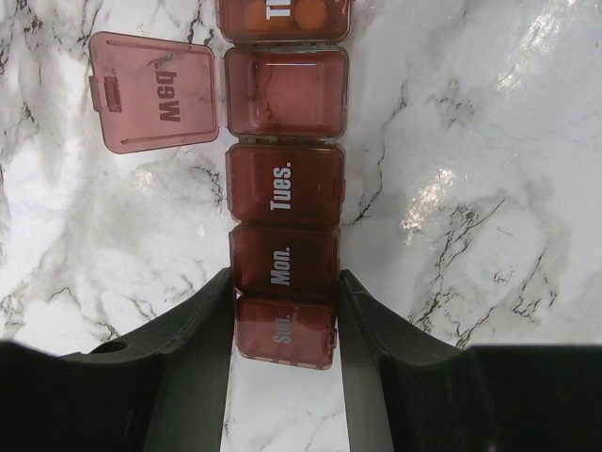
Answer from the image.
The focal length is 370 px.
Can you tell how far point [376, 332] is from the camera (cm)? Round it. -> 8 centimetres
Can you tell how far point [199, 333] is from the camera (cm)? Round it. -> 9 centimetres
Can you tell how far point [441, 352] is from the camera (cm)? Round it. -> 7 centimetres
Can you tell how far point [511, 283] is from the camera (cm)? Round it. -> 15 centimetres
Can you tell how far point [587, 99] is from the camera (cm)? Round it. -> 12 centimetres
